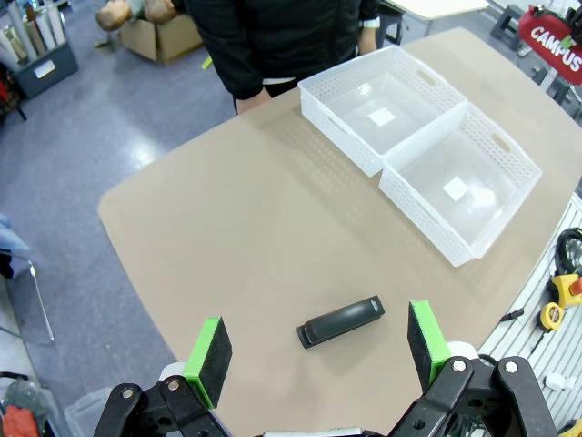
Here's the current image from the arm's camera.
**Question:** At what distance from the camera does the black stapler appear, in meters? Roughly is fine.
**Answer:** 0.41 m or so.

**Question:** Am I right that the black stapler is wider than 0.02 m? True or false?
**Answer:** true

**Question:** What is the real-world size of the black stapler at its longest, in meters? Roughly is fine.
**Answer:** Estimated 0.12 m.

